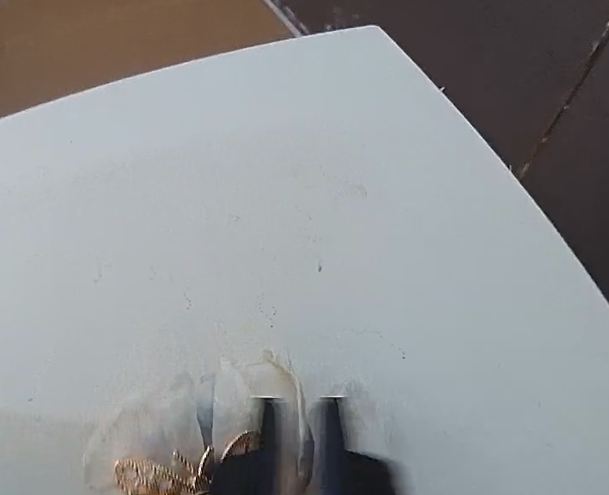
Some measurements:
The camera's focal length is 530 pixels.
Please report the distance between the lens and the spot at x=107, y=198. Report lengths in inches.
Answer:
~7.5 inches.
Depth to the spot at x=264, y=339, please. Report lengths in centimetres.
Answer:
~17.0 centimetres.
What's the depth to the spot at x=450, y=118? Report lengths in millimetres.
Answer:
~239 millimetres.
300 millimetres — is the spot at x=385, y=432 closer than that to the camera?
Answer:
Yes.
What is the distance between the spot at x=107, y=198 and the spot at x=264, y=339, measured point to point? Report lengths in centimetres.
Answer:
~8.1 centimetres.
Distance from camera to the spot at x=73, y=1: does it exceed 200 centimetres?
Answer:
No.
